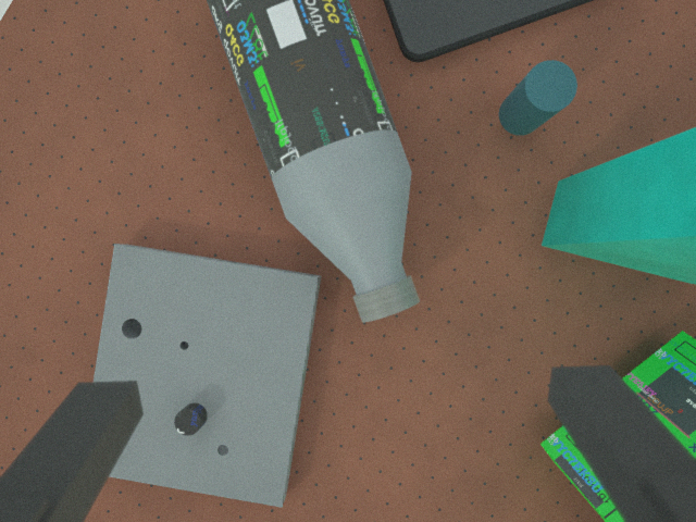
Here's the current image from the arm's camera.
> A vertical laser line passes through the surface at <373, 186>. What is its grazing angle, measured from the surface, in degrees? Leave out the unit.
57
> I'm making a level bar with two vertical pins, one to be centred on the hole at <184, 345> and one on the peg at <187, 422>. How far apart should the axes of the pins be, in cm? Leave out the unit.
3.8
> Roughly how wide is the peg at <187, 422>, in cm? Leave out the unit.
1.4
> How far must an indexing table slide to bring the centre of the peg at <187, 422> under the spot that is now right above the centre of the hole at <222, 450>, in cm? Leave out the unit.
2.4
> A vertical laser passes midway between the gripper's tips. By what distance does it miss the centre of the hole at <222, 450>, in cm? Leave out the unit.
10.1
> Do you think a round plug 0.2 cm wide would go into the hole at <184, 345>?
Yes.
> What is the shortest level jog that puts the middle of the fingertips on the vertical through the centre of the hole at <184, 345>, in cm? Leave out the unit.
9.3
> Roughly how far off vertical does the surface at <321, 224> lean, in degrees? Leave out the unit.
46
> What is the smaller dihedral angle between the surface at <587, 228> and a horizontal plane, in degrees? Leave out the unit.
90
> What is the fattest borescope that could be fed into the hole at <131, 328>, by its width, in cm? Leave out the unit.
1.1
